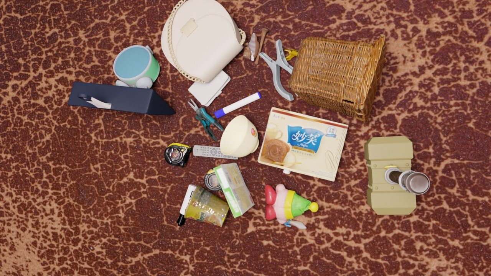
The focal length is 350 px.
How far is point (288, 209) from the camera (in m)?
0.889
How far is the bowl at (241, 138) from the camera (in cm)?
97.1
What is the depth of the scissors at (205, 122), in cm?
102.0
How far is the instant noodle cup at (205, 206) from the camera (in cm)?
98.7
